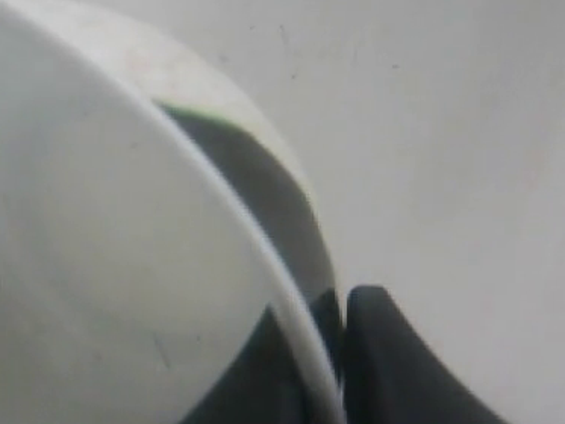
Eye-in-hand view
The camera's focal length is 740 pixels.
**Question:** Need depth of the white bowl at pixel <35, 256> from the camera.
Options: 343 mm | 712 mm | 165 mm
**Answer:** 165 mm

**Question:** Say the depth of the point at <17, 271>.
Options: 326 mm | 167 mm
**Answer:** 167 mm

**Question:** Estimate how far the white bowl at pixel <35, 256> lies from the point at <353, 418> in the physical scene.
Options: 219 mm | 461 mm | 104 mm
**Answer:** 104 mm

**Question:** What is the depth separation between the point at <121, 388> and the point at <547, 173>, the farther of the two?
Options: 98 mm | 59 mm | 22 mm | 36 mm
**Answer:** 98 mm

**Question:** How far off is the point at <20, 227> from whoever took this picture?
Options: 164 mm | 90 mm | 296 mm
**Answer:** 164 mm

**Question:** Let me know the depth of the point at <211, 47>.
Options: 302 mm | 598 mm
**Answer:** 302 mm

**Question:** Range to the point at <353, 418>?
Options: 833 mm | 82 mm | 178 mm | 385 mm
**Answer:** 82 mm

